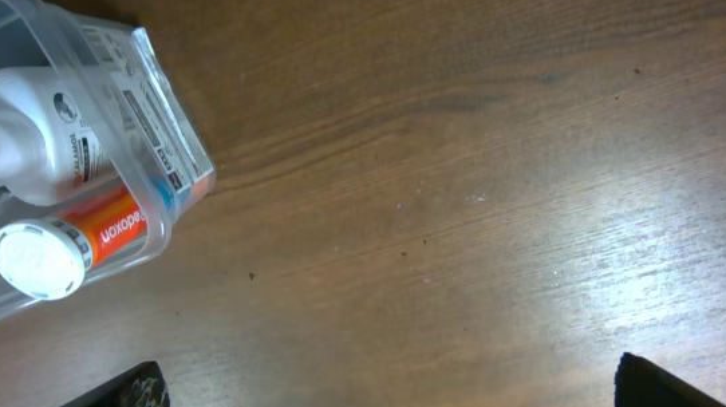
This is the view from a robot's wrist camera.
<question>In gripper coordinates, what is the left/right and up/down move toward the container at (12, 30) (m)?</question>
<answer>Shift 0.168 m to the left and 0.072 m up.</answer>
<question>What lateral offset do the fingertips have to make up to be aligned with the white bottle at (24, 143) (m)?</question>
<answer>Close to 0.153 m to the left.</answer>
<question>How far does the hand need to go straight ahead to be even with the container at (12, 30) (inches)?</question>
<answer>Looks like 5.8 in.</answer>
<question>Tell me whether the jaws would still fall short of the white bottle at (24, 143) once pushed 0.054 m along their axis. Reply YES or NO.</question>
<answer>YES.</answer>
